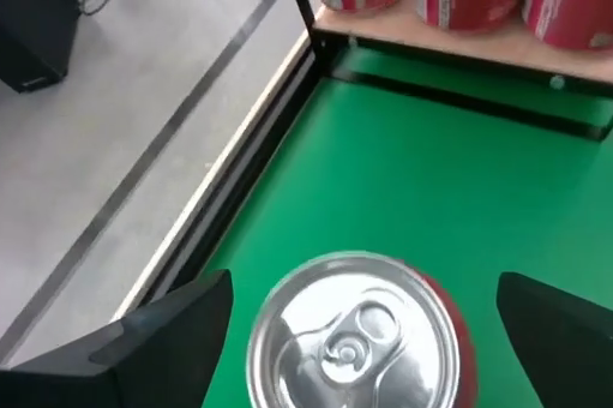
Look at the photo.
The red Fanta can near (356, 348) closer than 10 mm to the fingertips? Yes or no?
No.

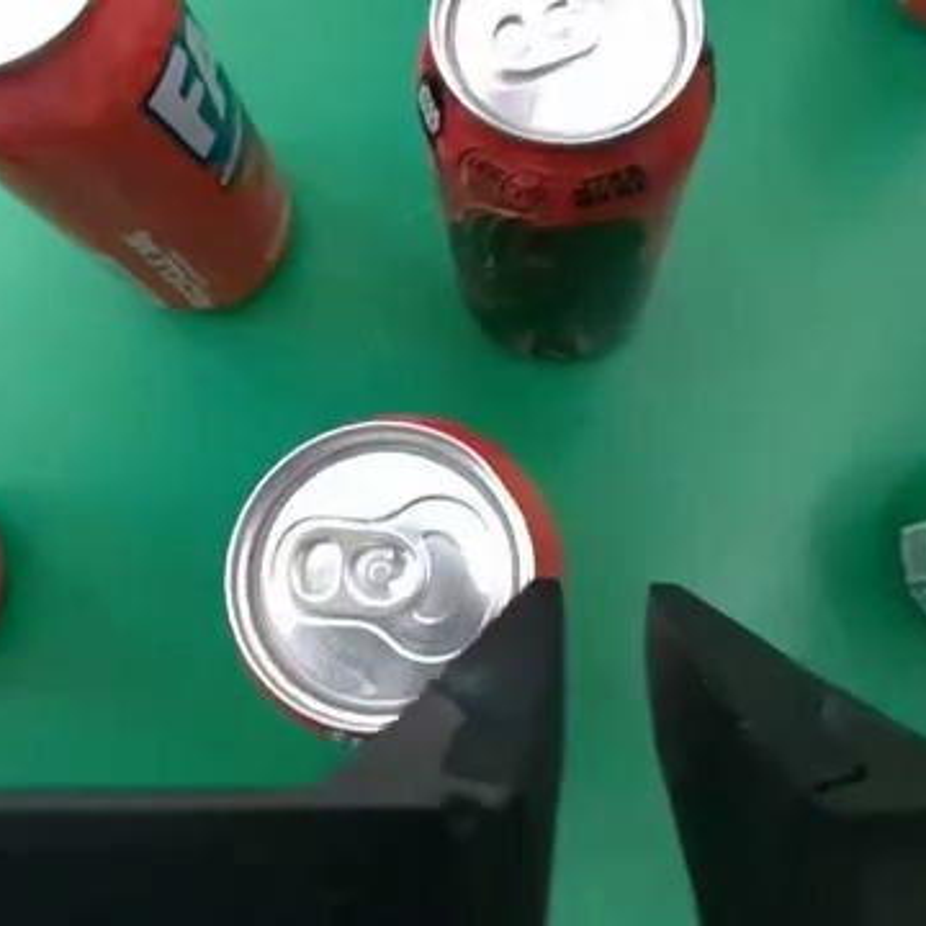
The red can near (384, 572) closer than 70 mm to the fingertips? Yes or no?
Yes.

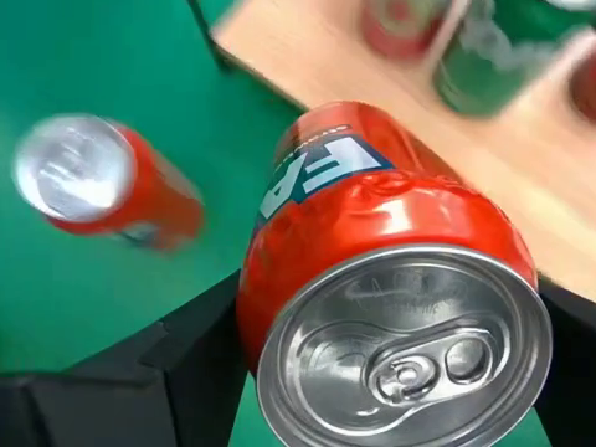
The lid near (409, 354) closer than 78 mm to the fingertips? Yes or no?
Yes.

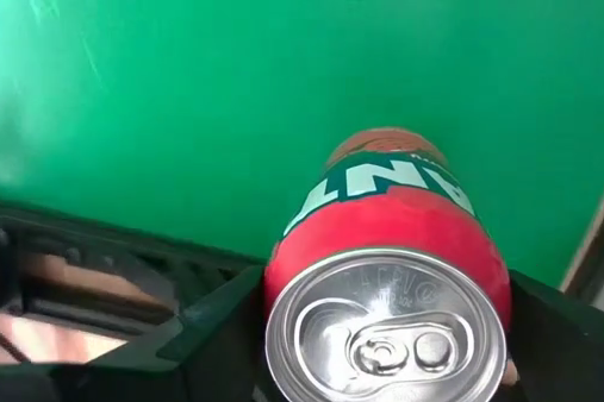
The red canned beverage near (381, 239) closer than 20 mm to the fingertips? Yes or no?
No.

